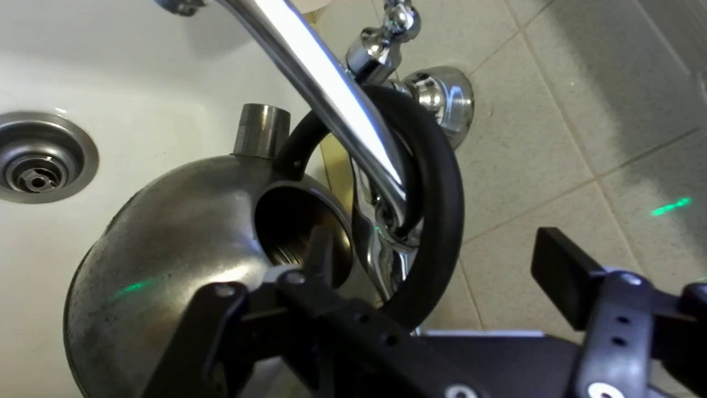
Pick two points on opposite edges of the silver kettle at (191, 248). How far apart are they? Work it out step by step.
True span ≈ 17.4 cm
Edge pixels: (64, 317), (317, 182)
Apparent span = √((317 - 64)² + (317 - 182)²) = 287 px
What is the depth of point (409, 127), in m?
0.19
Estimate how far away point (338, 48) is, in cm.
44.3
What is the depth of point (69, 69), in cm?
46.0
